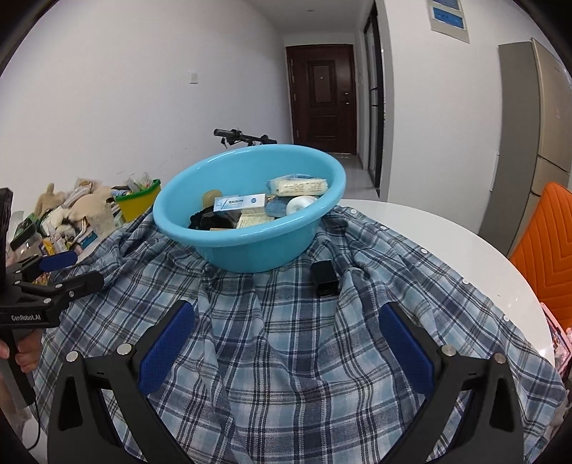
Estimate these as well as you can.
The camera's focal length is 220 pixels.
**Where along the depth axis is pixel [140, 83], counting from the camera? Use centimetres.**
roughly 68.0 cm

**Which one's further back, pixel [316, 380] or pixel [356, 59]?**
pixel [356, 59]

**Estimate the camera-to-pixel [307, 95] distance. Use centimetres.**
roughly 336.3 cm

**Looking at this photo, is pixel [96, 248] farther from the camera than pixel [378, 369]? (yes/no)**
yes

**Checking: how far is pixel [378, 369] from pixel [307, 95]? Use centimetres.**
roughly 422.1 cm

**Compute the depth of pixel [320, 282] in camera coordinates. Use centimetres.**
roughly 26.4 cm

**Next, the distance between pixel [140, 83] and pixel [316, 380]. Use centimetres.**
roughly 125.0 cm

